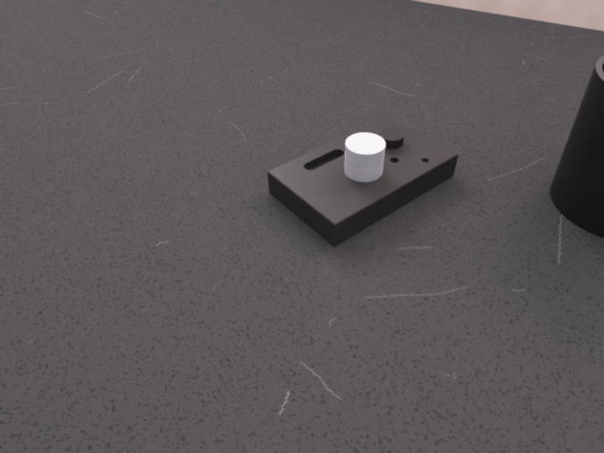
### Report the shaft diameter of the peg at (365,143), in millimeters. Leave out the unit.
23

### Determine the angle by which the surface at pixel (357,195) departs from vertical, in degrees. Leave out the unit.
90

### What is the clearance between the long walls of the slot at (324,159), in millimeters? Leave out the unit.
8

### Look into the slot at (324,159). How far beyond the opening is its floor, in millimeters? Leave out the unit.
5

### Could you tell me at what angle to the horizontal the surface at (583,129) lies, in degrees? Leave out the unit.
88

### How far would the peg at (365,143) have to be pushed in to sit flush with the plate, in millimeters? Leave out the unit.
19

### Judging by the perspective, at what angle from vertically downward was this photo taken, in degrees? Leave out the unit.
47

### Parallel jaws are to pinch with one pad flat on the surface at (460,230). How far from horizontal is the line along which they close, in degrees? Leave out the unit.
90

